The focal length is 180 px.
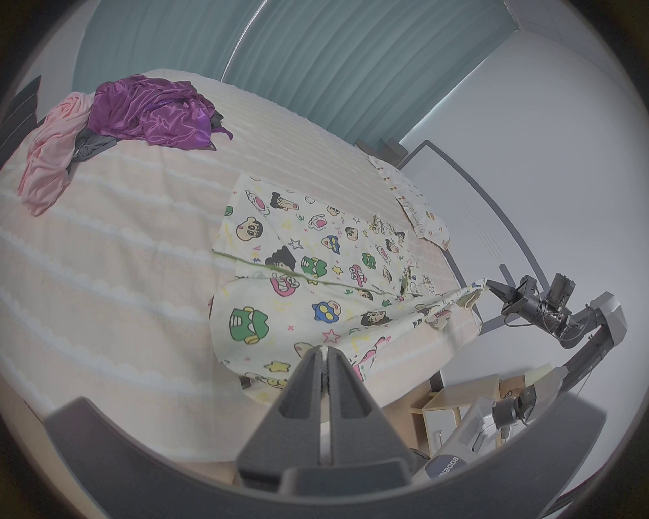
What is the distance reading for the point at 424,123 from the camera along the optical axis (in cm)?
125.1

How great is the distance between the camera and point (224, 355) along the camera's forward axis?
153mm

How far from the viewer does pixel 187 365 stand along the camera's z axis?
130mm

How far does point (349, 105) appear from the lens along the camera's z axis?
1.164 meters

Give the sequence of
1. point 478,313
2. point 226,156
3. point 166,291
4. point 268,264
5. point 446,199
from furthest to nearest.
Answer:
point 446,199
point 478,313
point 226,156
point 268,264
point 166,291

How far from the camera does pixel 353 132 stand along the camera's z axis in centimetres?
141.7

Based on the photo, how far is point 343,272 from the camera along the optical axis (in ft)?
1.084

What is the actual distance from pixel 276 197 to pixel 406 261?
16.95 inches

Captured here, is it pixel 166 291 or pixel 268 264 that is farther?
pixel 268 264

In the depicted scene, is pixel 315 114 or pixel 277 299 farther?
pixel 315 114

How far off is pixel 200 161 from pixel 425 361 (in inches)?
26.14

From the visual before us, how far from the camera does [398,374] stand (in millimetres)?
277

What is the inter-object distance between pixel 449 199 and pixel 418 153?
0.557 meters

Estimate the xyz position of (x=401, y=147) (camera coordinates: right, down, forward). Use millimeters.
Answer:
(738, -1064, 1403)

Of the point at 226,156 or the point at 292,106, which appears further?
the point at 292,106

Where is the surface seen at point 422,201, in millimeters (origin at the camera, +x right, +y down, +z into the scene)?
(624, -367, 980)

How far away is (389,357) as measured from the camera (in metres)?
0.284

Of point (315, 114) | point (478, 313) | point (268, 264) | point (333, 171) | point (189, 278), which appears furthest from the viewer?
point (315, 114)

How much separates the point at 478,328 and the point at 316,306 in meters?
0.984

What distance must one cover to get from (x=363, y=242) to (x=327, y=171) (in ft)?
1.057

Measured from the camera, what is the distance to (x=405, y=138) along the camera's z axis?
1420mm

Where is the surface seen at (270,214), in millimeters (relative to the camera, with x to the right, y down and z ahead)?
(-96, -82, 306)

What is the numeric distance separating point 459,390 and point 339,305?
3.492 feet
